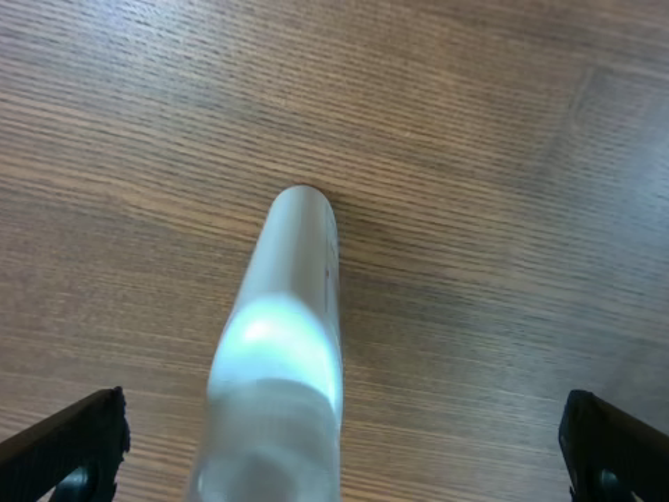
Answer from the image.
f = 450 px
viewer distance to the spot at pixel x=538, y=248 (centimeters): 19.2
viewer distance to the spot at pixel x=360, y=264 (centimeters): 19.6
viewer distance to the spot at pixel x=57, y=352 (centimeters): 21.6
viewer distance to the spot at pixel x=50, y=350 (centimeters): 21.5
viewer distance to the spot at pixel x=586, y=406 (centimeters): 8.5
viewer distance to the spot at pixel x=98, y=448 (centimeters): 8.6
